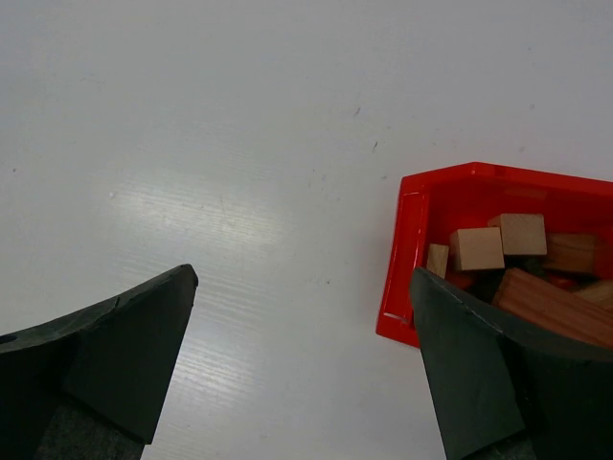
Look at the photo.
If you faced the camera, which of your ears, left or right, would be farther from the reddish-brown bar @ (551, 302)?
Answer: right
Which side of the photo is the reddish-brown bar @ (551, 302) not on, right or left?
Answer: left
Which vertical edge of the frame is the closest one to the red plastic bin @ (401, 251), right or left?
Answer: right
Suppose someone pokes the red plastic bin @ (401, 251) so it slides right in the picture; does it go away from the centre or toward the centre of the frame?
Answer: away from the centre
